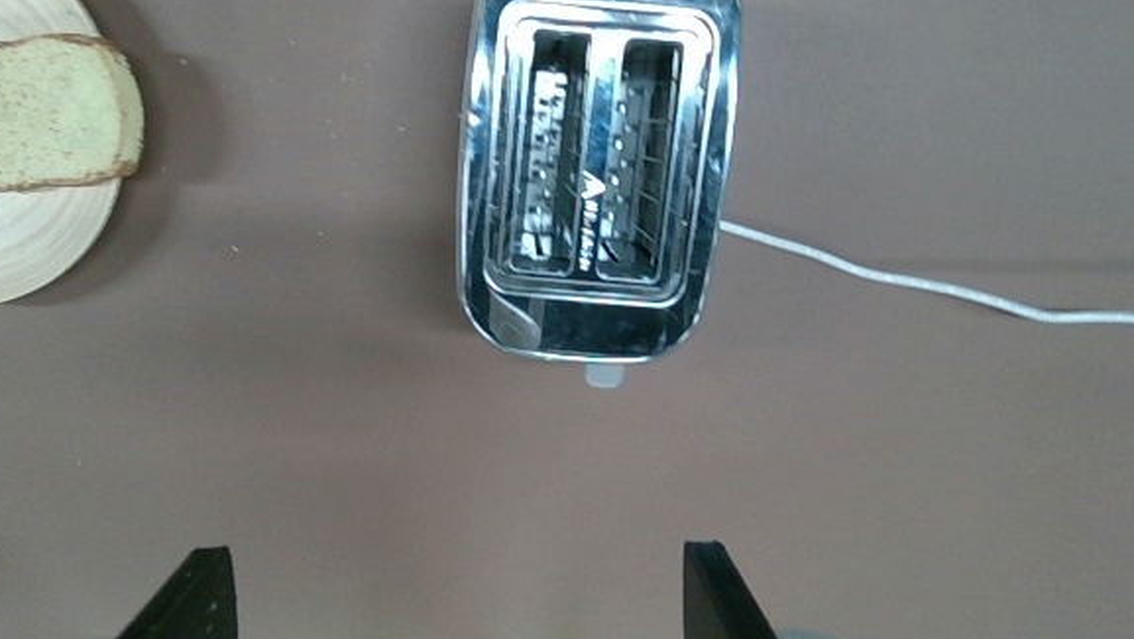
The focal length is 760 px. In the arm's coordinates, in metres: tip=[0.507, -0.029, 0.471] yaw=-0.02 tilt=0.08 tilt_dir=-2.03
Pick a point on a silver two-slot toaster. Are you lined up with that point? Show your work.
Silver two-slot toaster: at (608, 32)
Where the gripper would land: (504, 286)
Gap right in the picture ~ 0.059 m
Gap up in the picture ~ 0.144 m
Picture right, in the arm's axes = (cos(yaw), sin(yaw)) = (cos(-0.02), sin(-0.02)) = (1.000, -0.020)
Picture up, in the arm's axes = (-sin(yaw), cos(yaw)) = (0.020, 1.000)
Move = gap right * picture right + gap up * picture up = 0.059 * (1.000, -0.020) + 0.144 * (0.020, 1.000) = (0.062, 0.143) m
Goal = tip + move = (0.507, -0.029) + (0.062, 0.143) = (0.569, 0.114) m
Distance to move = sqrt(0.062**2 + 0.143**2) = 0.156 m
Lined up (within 0.02 m)? 0.156 >= 0.02, so no
